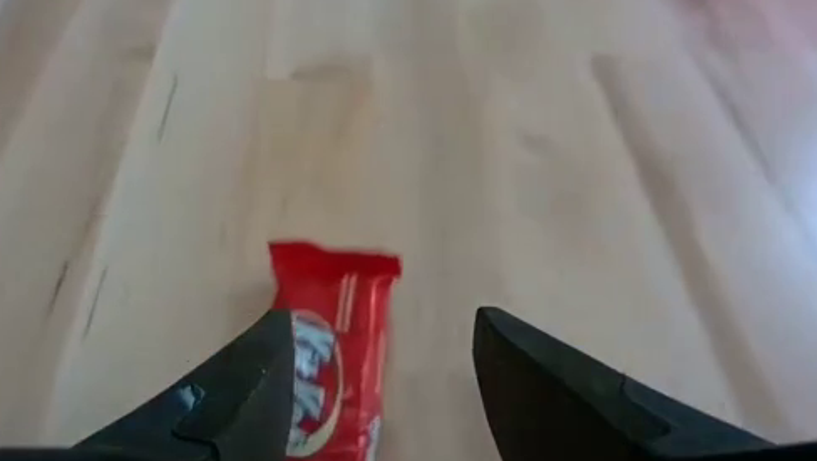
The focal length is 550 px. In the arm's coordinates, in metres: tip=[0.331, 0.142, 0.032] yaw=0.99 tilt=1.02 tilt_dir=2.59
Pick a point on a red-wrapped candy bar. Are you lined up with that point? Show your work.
Red-wrapped candy bar: pixel (337, 349)
Going straight down, the gripper lands at: (394, 412)
Offset right in the picture ~ -0.014 m
Offset up in the picture ~ 0.011 m
Picture right, in the arm's axes = (cos(yaw), sin(yaw)) = (cos(0.99), sin(0.99)) = (0.549, 0.836)
Picture up, in the arm's axes = (-sin(yaw), cos(yaw)) = (-0.836, 0.549)
Move = offset right * picture right + offset up * picture up = -0.014 * (0.549, 0.836) + 0.011 * (-0.836, 0.549) = (-0.017, -0.006) m
Goal = tip + move = (0.331, 0.142) + (-0.017, -0.006) = (0.314, 0.136) m
Distance to move = sqrt((-0.017)**2 + (-0.006)**2) = 0.018 m
Lined up (within 0.02 m)? 0.018 < 0.02, so yes
